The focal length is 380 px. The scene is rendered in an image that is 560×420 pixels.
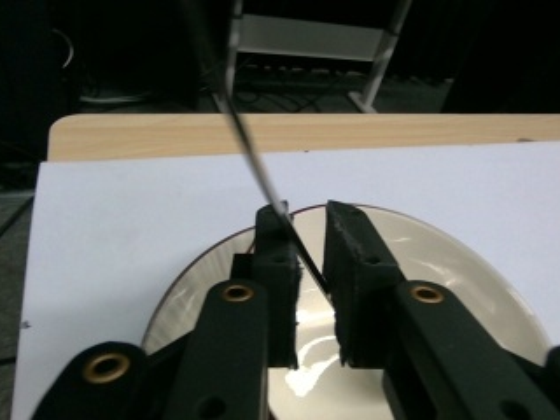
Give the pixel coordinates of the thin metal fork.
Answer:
[254, 161]

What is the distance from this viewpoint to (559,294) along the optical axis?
0.893 ft

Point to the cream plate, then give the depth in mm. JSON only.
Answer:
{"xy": [447, 270], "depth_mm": 168}

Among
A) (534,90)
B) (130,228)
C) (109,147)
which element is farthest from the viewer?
(534,90)

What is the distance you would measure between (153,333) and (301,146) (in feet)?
0.849

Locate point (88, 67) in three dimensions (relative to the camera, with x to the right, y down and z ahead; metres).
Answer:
(-0.695, -0.517, 1.360)

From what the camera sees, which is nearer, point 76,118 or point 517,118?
point 76,118

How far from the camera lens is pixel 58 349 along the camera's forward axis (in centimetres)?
17.1

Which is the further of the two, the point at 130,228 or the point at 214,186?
the point at 214,186

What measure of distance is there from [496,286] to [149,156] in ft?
0.870

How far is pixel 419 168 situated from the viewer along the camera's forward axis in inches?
14.01

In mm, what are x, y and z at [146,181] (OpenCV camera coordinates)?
(-93, -20, 262)

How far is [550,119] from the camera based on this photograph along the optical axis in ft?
1.870

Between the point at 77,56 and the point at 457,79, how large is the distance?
141.2 centimetres

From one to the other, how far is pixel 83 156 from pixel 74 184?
0.065 meters

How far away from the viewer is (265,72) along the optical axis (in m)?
1.954

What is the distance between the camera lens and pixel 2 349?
77.5 centimetres

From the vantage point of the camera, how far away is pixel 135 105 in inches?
58.64

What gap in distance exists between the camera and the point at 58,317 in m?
0.181
